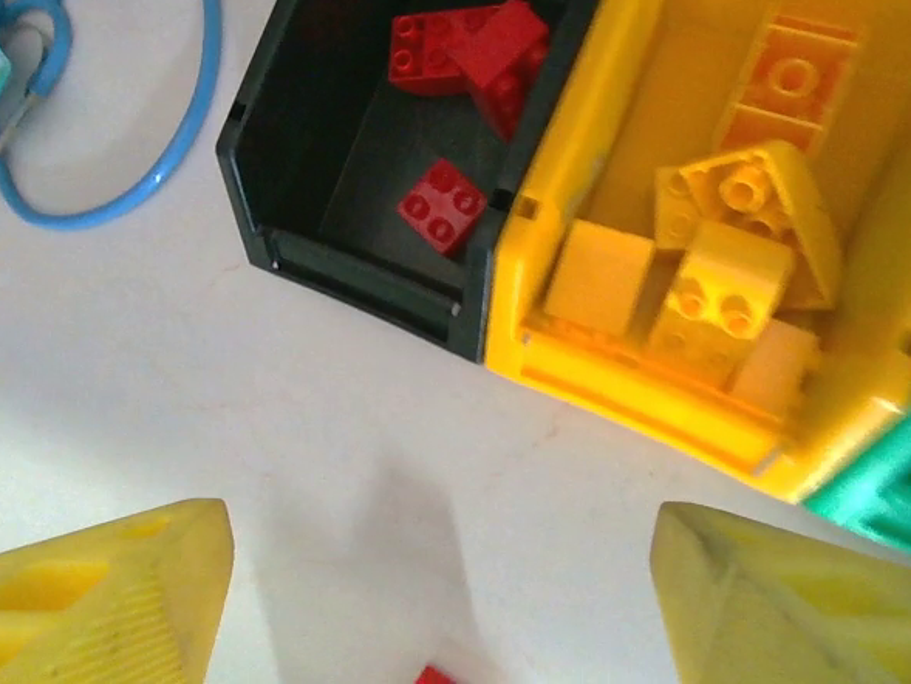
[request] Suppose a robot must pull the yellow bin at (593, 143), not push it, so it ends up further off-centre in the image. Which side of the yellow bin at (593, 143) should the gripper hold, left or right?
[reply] right
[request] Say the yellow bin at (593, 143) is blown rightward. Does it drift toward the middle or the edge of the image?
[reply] the edge
